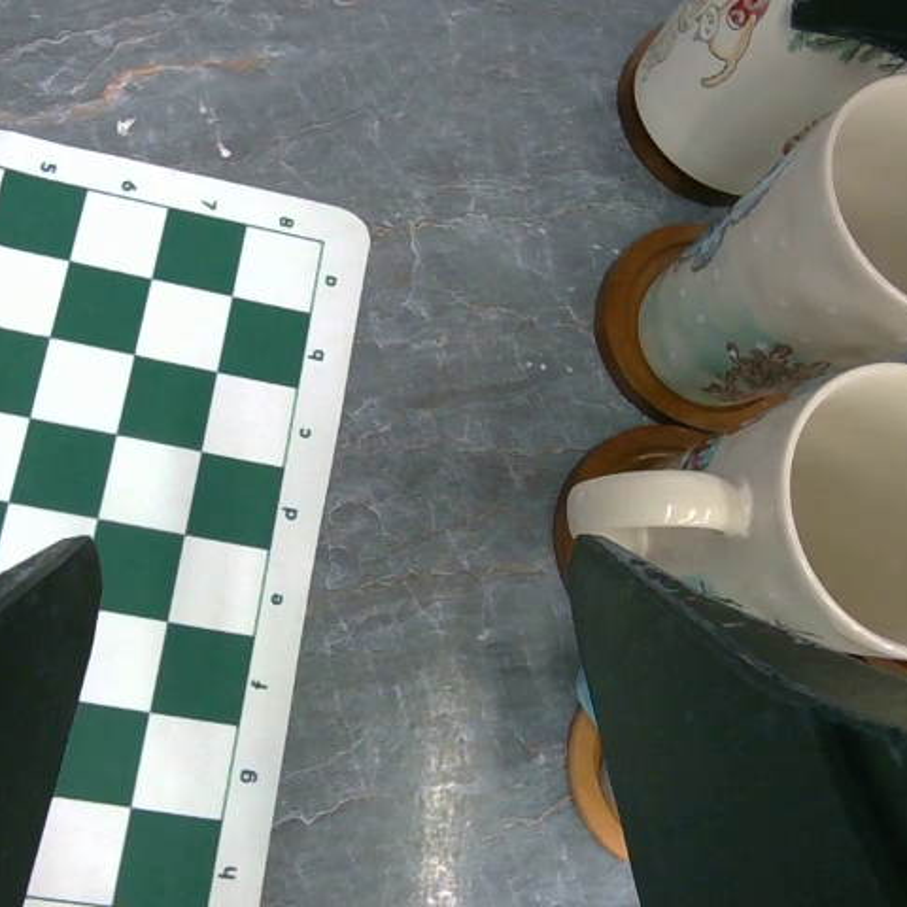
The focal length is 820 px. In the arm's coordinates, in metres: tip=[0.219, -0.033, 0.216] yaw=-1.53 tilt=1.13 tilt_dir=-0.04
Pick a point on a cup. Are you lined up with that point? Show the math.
Cup: pixel (889, 246)
Spot straight below the gripper: (258, 614)
Error right in the image: about 0.240 m
Error up in the image: about 0.138 m
Image right, in the arm's axes = (cos(yaw), sin(yaw)) = (cos(-1.53), sin(-1.53)) = (0.041, -0.999)
Image up, in the arm's axes = (-sin(yaw), cos(yaw)) = (0.999, 0.041)
Move = error right * image right + error up * image up = 0.240 * (0.041, -0.999) + 0.138 * (0.999, 0.041) = (0.148, -0.234) m
New position = tip + move = (0.219, -0.033) + (0.148, -0.234) = (0.367, -0.267) m
Distance to move = sqrt(0.148^2 + (-0.234)^2) = 0.277 m
Lined up (within 0.02 m)? 0.277 >= 0.02, so no
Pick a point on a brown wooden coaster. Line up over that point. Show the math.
Brown wooden coaster: pixel (594, 804)
Spot straight below the gripper: (258, 614)
Error right in the image: about 0.146 m
Error up in the image: about -0.081 m
Image right, in the arm's axes = (cos(yaw), sin(yaw)) = (cos(-1.53), sin(-1.53)) = (0.041, -0.999)
Image up, in the arm's axes = (-sin(yaw), cos(yaw)) = (0.999, 0.041)
Move = error right * image right + error up * image up = 0.146 * (0.041, -0.999) + (-0.081) * (0.999, 0.041) = (-0.075, -0.149) m
New position = tip + move = (0.219, -0.033) + (-0.075, -0.149) = (0.144, -0.182) m
Distance to move = sqrt((-0.075)^2 + (-0.149)^2) = 0.167 m
Lined up before moving (within 0.02 m)? 0.167 >= 0.02, so no
